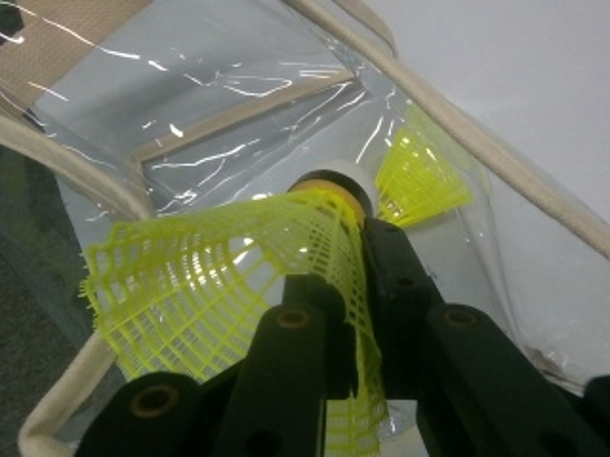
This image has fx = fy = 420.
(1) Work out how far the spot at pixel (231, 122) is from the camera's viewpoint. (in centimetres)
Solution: The camera is 29.0 centimetres from the spot at pixel (231, 122).
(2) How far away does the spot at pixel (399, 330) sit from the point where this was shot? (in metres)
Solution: It's about 0.079 metres away.
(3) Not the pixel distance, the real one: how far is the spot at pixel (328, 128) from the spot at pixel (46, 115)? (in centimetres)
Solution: It comes to 19.4 centimetres.
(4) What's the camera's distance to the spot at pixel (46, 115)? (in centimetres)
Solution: The spot at pixel (46, 115) sits about 28.5 centimetres away.
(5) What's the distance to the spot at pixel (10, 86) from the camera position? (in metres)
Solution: Its depth is about 0.199 metres.
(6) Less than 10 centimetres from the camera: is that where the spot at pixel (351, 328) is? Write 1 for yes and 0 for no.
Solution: 1
